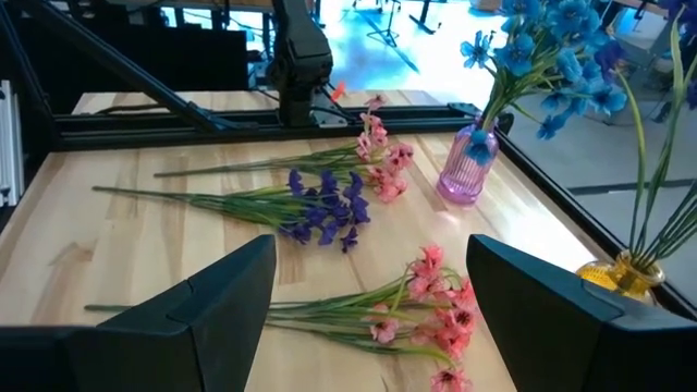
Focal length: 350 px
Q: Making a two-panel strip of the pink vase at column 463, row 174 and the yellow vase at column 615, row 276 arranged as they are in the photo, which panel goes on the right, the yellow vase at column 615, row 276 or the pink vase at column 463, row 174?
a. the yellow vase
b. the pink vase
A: a
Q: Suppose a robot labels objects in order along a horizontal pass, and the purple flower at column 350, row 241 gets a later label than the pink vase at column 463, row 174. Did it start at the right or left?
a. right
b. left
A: a
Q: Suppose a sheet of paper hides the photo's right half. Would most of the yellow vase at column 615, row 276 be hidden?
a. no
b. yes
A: b
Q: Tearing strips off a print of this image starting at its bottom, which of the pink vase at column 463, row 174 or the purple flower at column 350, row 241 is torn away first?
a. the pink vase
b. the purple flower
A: b
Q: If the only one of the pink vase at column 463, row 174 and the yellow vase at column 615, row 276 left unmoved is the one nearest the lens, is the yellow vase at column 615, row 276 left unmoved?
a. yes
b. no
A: a
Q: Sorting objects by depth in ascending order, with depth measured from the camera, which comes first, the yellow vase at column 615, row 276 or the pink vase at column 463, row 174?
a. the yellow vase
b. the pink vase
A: a
